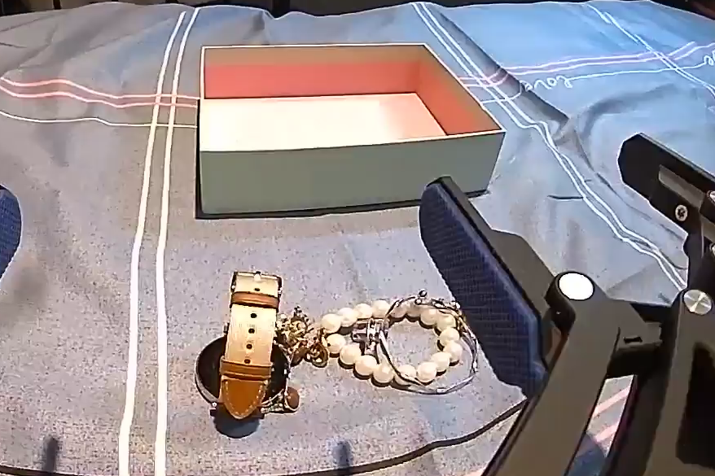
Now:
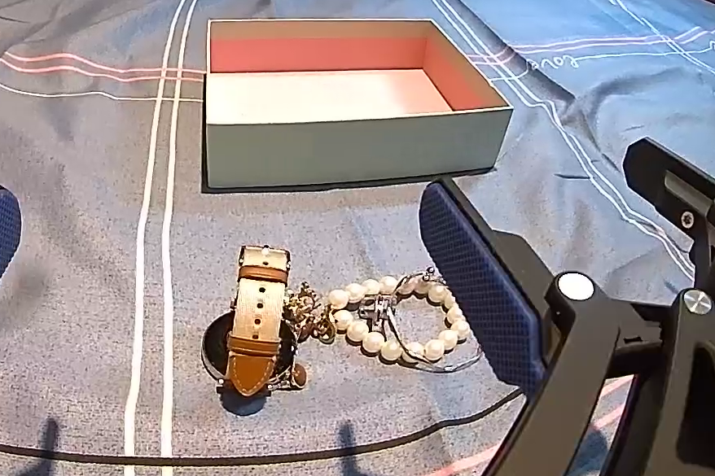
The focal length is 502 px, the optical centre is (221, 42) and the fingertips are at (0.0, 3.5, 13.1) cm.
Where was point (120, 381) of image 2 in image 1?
[114, 404]
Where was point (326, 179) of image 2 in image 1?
[319, 204]
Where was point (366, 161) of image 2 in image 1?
[360, 186]
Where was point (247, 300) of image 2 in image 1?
[239, 325]
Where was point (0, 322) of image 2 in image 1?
out of view
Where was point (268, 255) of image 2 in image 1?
[260, 282]
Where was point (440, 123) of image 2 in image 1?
[433, 147]
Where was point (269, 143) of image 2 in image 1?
[262, 169]
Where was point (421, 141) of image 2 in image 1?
[414, 166]
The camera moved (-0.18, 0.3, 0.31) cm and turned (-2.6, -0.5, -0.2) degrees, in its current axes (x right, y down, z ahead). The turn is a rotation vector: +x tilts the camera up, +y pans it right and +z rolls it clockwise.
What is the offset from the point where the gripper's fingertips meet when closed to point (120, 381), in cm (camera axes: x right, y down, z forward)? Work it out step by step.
Match in image 1: (114, 404)
Lens distortion: too large to triangulate
Depth ≈ 16.7 cm
Right of the camera ≈ -4.1 cm
Down from the camera ≈ 13.8 cm
Offset = (right, down, depth) - fingertips = (-4.1, 13.8, 16.7) - (0.0, 3.5, 13.1) = (-4.1, 10.3, 3.6) cm
Between the fingers? no
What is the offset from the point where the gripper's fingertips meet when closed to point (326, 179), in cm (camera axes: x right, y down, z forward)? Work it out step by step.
Match in image 1: (319, 204)
Lens distortion: small
Without the rotation = (319, 204) rotated by (2.6, 0.5, 0.2) degrees = (322, 180)
Parallax in x = 322 - 326 = -4 px, too small to triangulate
Depth ≈ 29.5 cm
Right of the camera ≈ 6.4 cm
Down from the camera ≈ 8.4 cm
Offset = (right, down, depth) - fingertips = (6.4, 8.4, 29.5) - (0.0, 3.5, 13.1) = (6.4, 4.9, 16.4) cm
Between the fingers? no
